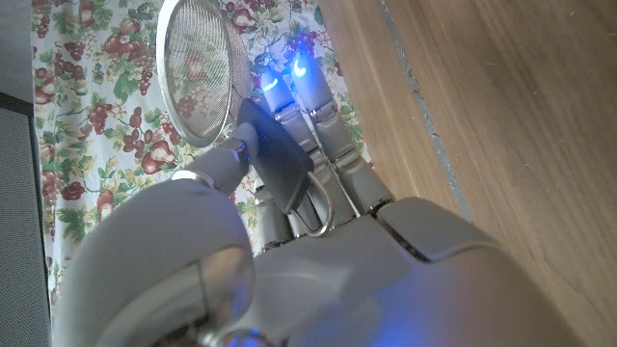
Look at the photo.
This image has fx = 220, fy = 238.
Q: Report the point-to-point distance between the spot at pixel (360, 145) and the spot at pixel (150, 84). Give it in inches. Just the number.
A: 23.7
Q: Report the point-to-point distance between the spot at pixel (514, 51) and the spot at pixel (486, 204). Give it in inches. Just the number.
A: 5.3
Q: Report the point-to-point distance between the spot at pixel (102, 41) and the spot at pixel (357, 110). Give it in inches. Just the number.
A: 30.6
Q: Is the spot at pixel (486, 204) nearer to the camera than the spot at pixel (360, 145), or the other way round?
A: spot at pixel (486, 204)
